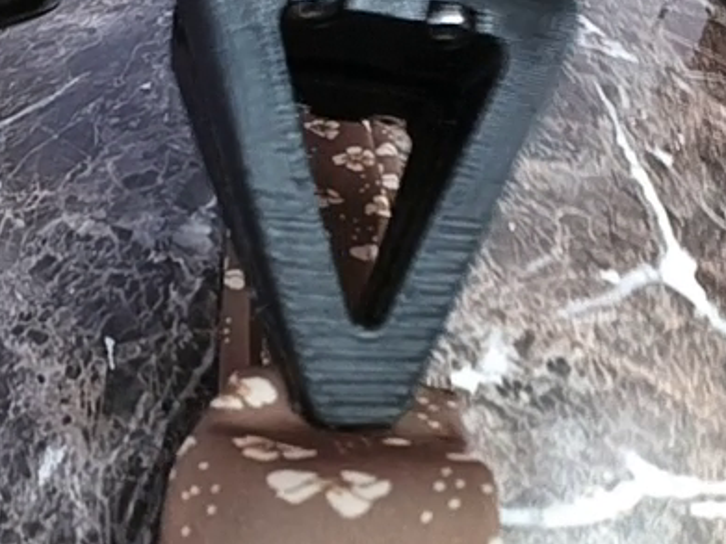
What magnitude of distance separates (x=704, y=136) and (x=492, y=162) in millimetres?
167

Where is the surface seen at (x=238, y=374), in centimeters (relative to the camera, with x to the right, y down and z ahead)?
(-1.9, 1.6, 9.7)

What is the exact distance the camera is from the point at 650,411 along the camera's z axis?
133 mm

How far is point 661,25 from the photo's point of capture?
0.289m

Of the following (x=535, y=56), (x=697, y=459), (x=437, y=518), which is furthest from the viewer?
(x=697, y=459)

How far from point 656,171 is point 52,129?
0.199m

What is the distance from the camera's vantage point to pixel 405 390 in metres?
0.095

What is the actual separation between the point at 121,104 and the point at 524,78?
14.7 cm

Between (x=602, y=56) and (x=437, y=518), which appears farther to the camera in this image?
(x=602, y=56)

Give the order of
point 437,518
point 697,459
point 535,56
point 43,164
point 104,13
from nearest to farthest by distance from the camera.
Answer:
point 437,518 → point 535,56 → point 697,459 → point 43,164 → point 104,13

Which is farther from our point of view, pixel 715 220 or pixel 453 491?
pixel 715 220

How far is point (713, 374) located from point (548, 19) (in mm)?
99

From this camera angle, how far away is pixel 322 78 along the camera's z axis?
0.109m

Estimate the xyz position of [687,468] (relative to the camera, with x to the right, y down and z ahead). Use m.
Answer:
(0.071, 0.044, 0.124)

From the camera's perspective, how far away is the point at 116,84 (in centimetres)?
20.4

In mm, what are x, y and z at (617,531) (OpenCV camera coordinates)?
(51, 52, 113)

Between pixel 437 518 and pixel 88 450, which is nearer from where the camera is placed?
pixel 437 518

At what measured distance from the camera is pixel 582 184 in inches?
7.38

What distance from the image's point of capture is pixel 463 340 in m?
0.144

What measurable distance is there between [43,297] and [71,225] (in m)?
0.025

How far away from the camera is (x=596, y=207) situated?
0.595 feet

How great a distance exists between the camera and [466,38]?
0.093m

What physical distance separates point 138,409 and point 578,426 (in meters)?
0.093
